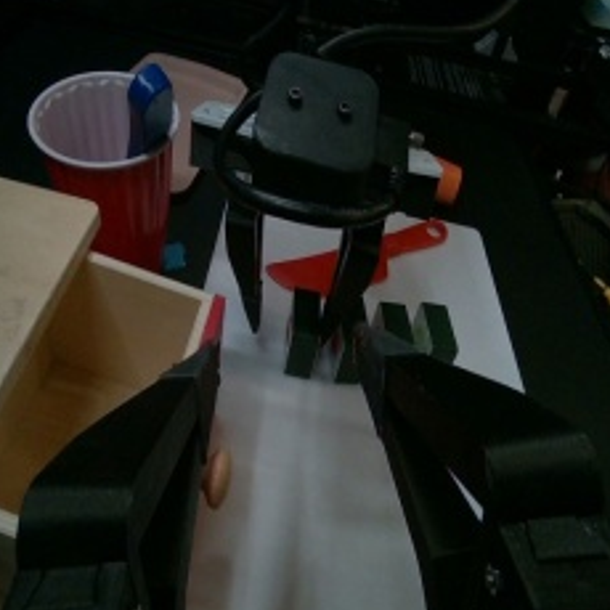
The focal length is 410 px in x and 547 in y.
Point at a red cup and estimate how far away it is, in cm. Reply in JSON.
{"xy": [80, 125], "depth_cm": 30.9}
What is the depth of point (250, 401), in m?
0.294
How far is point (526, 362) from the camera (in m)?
0.348
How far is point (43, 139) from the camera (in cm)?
27.2
